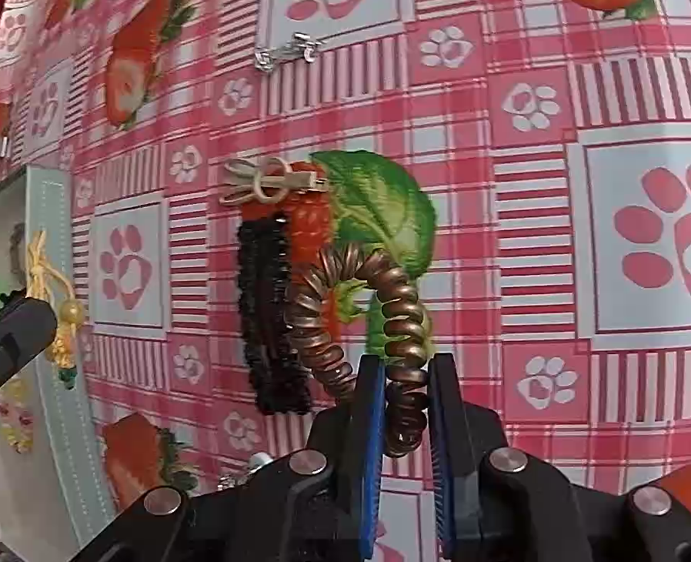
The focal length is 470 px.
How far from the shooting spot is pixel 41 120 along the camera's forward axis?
0.298 meters

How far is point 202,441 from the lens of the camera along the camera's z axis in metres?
0.213

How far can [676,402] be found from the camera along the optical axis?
0.123 metres

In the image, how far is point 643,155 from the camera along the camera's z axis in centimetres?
12.8

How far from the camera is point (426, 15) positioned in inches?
6.38

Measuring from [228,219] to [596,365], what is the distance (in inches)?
6.23

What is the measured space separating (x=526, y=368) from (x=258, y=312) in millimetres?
103

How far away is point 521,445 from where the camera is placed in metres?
0.148

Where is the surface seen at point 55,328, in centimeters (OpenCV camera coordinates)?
(-11.2, 1.9, 15.7)

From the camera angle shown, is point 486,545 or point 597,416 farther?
point 597,416

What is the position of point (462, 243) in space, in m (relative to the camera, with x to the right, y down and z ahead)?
(0.039, -0.013, 0.157)

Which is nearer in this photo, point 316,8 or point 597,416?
point 597,416

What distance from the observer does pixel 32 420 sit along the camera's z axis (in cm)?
29.0

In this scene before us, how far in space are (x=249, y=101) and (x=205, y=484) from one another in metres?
0.183

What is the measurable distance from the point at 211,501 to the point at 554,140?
0.470ft

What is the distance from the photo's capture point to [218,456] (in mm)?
209

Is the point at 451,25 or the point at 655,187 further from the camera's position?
the point at 451,25

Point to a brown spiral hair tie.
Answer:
(372,317)
